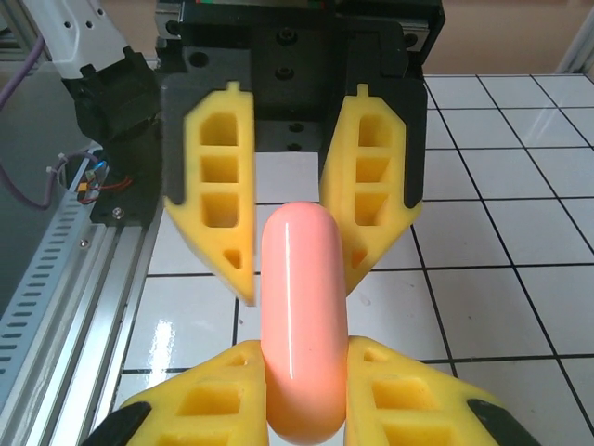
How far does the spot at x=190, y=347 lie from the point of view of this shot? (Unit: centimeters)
34.0
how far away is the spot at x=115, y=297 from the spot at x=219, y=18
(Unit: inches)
13.2
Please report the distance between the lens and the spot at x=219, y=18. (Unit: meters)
0.110
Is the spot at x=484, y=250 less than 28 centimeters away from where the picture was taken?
No
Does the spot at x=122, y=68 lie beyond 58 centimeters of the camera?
No
